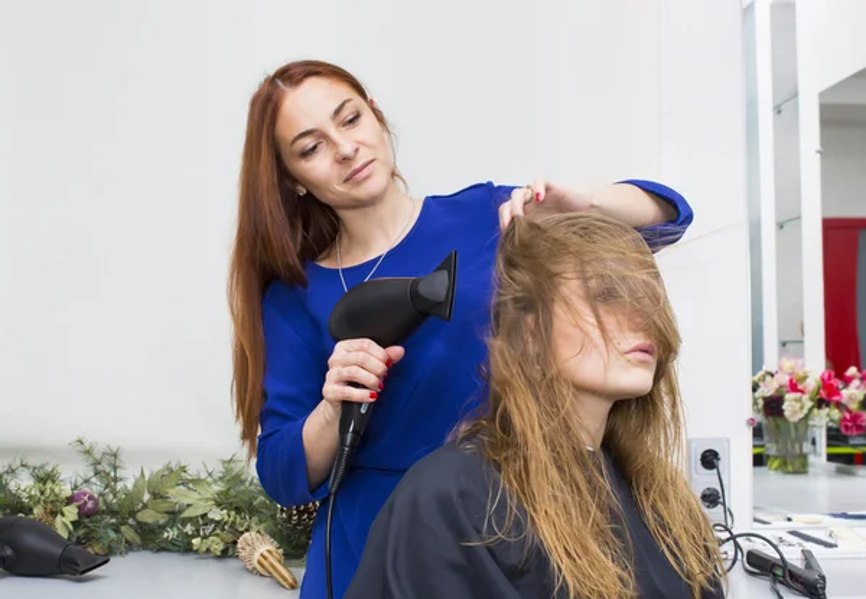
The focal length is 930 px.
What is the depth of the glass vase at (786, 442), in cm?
234.0
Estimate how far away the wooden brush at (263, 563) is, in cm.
195.3
